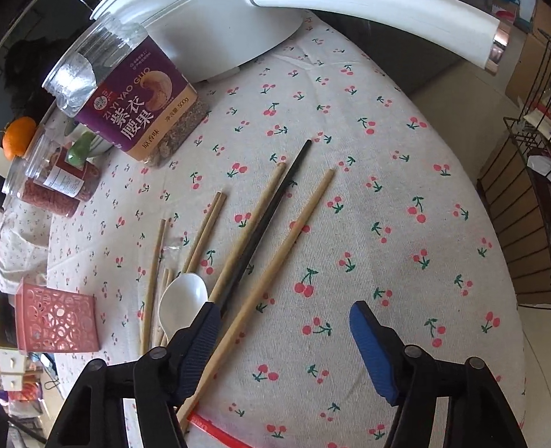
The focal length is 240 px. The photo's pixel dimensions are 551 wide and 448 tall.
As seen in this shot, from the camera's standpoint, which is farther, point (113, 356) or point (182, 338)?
point (113, 356)

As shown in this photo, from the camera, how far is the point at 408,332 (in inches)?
4.34

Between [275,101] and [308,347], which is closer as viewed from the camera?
[308,347]

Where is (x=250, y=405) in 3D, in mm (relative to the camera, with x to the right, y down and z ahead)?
(-19, 121, 124)

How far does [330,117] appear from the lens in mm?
175

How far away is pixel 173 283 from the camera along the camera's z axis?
0.509 ft

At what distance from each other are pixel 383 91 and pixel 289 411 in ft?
0.840

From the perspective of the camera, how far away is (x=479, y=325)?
9.2cm

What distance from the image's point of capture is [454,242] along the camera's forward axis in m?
0.116

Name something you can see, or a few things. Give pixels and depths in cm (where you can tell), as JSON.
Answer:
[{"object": "wire rack", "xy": [546, 204]}, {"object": "long handle", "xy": [380, 20]}, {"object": "purple-labelled nut jar", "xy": [139, 105], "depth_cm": 16.2}, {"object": "white spoon", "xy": [180, 301], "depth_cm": 15.7}]

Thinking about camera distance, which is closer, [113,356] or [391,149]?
[391,149]

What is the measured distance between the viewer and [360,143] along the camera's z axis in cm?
15.9

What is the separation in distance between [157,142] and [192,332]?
18.7 cm

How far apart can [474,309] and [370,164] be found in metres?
0.119

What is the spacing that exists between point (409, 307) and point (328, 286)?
2.03 inches

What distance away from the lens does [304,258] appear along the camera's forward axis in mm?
147

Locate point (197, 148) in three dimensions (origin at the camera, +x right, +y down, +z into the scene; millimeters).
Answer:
(-75, -73, 211)

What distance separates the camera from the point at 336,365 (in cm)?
11.8
